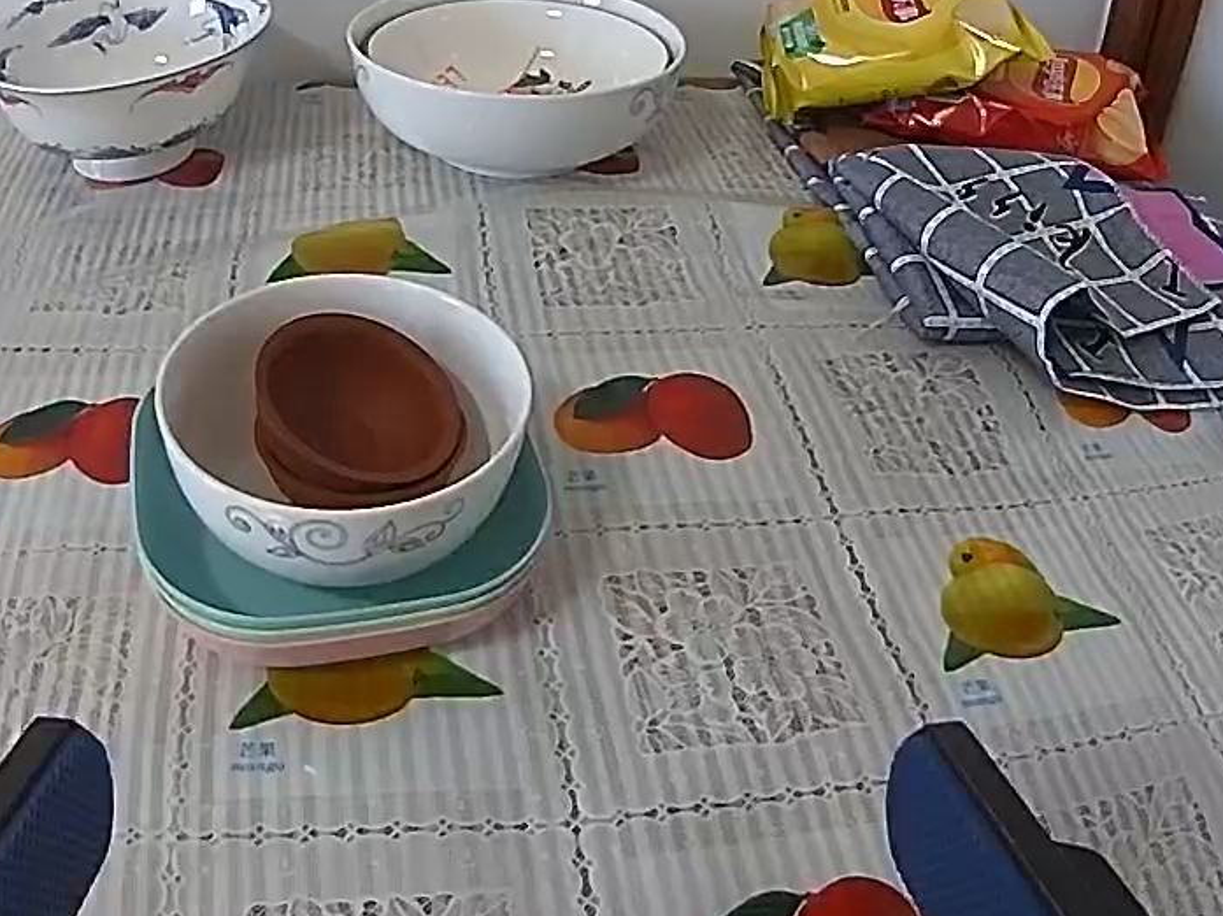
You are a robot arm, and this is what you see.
> teleop here, will the swirl bowl at (285, 523) fit between the pads at 10cm open? (Y/N)
N
> Distance from the swirl bowl at (285, 523) to the table at (553, 873), in centimeters?
13.1cm
